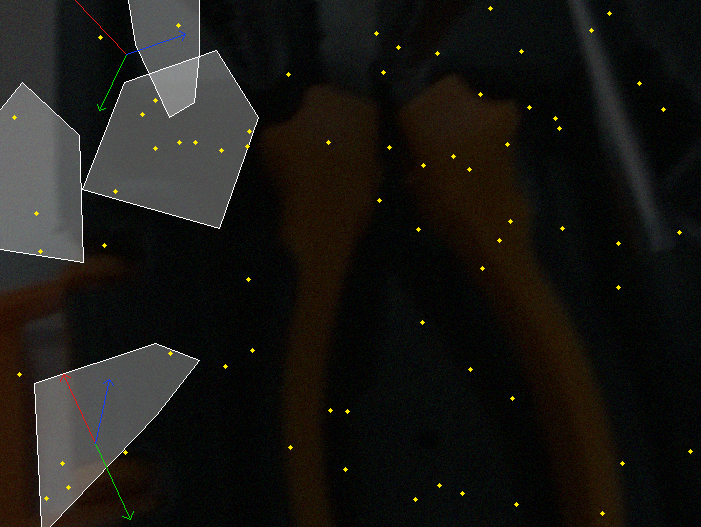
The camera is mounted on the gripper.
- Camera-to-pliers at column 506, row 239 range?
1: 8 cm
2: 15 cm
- 2
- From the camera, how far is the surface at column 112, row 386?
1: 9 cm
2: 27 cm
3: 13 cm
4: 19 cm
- 3
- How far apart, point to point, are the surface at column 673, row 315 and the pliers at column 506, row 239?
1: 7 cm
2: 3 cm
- 2
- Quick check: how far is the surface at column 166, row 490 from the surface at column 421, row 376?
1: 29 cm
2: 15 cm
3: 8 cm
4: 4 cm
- 4
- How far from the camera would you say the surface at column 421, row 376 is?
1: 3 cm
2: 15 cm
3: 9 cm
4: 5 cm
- 2
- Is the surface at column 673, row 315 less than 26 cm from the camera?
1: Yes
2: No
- 1
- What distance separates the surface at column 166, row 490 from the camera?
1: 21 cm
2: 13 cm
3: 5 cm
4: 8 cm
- 2
